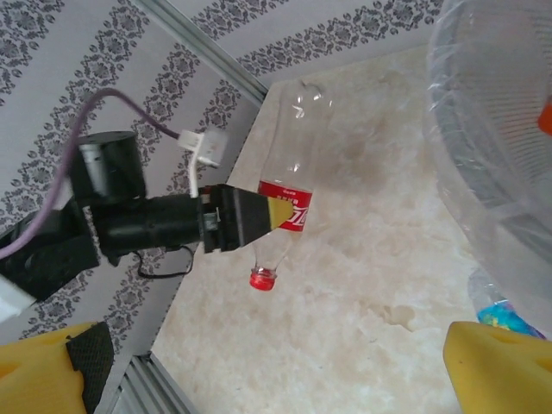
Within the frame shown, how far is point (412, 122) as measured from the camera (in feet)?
1.660

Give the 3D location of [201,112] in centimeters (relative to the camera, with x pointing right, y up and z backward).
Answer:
(-18.3, 24.0, -83.0)

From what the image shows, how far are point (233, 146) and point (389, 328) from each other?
63.4 cm

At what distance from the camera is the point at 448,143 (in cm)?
13.4

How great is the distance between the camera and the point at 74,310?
2.312 ft

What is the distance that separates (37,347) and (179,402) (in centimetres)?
64.2

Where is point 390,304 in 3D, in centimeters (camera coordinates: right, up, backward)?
(14.1, -11.6, -41.7)

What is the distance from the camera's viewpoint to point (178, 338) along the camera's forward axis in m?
0.696

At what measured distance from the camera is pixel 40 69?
2.033ft

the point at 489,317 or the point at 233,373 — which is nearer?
the point at 489,317

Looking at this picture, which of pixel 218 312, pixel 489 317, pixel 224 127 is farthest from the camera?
pixel 224 127

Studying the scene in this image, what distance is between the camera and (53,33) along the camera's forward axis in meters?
0.626

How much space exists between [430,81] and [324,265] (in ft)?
1.271

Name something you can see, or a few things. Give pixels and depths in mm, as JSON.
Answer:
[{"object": "blue-labelled bottle", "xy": [507, 316], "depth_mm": 270}]

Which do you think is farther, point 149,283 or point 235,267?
point 149,283

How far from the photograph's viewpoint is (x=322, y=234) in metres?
0.541

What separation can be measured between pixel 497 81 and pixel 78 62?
72.9cm

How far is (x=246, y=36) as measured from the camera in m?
0.728
